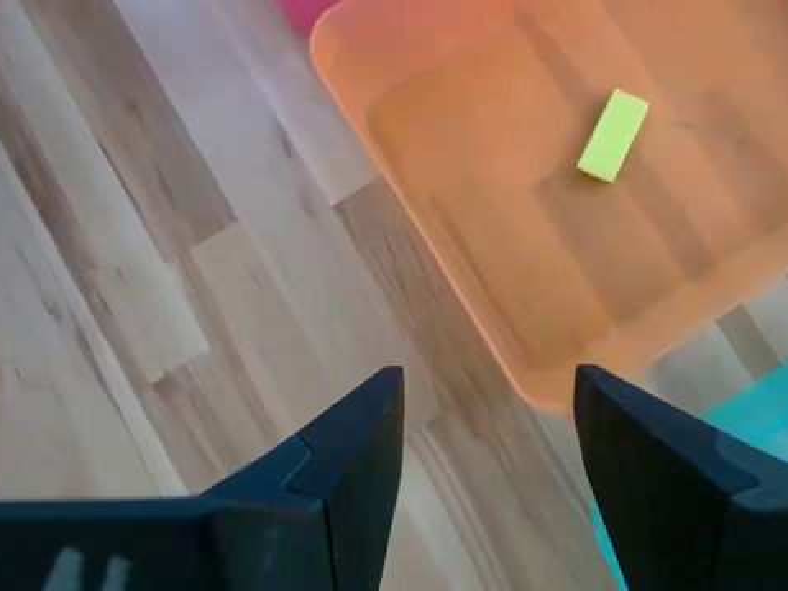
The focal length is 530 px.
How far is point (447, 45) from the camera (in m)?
0.280
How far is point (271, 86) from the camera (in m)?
0.280
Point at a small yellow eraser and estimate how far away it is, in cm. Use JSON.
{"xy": [613, 135], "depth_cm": 26.7}
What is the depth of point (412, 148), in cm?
27.5
